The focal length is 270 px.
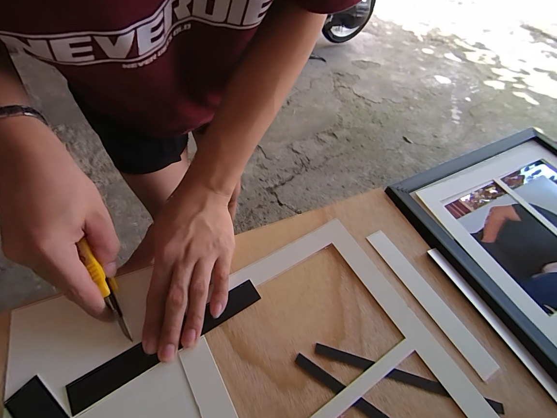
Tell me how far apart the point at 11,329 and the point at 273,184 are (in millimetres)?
1181

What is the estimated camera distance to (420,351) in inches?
10.66

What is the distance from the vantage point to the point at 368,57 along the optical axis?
7.661 ft

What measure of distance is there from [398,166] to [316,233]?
142.2 cm

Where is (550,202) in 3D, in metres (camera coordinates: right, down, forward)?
(0.420, -0.010, 0.421)

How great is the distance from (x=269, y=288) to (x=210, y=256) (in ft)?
0.24

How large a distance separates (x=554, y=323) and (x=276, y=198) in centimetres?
106.7

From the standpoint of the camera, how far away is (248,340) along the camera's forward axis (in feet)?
0.86

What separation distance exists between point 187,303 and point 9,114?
0.22m

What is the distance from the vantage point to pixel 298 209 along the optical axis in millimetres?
1285

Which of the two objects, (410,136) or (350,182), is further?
(410,136)

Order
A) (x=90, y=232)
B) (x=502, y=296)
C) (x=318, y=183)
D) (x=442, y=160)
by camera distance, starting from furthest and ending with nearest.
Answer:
(x=442, y=160), (x=318, y=183), (x=502, y=296), (x=90, y=232)

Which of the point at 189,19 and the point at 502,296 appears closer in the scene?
the point at 189,19

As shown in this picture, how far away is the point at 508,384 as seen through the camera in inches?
10.37

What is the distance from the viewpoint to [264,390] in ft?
0.79

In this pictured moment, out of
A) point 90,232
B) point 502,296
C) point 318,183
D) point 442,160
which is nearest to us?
point 90,232

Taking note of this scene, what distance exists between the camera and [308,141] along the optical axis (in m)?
1.60

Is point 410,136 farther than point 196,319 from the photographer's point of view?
Yes

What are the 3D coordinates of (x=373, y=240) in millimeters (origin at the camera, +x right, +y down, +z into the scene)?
(118, 40, 339)

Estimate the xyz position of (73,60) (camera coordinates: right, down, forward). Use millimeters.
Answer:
(-165, -119, 219)

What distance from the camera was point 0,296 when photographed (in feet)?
3.15

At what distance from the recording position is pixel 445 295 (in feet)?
1.01

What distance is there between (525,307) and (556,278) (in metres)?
0.08
